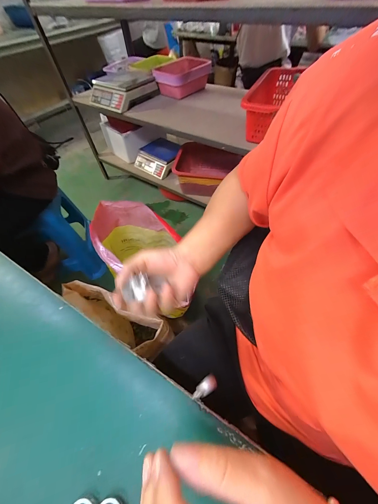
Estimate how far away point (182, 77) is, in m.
1.059
